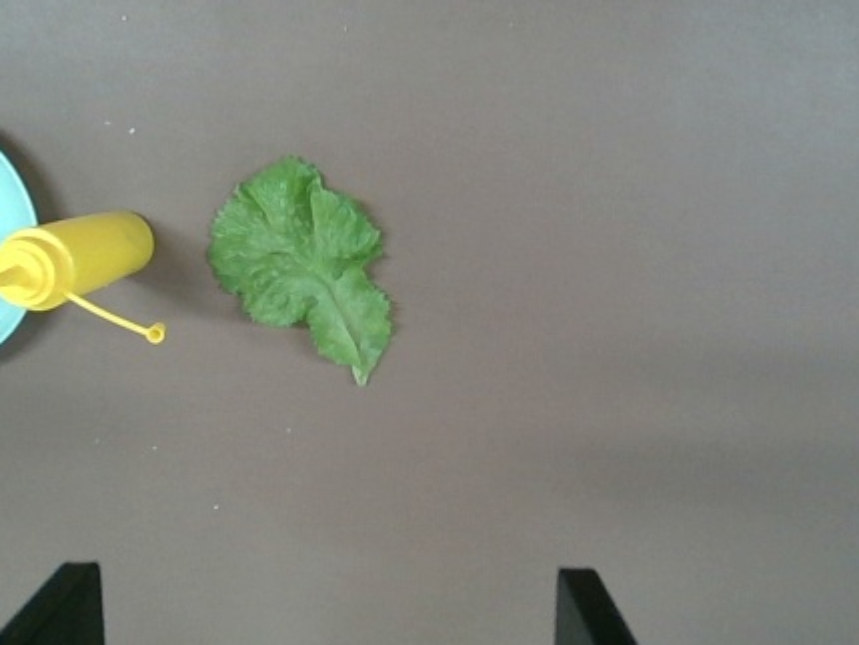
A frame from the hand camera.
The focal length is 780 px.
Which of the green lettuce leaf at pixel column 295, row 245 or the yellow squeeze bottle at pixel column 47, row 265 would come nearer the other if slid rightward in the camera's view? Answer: the yellow squeeze bottle
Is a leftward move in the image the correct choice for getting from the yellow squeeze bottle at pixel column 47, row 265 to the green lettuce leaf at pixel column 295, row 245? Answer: no
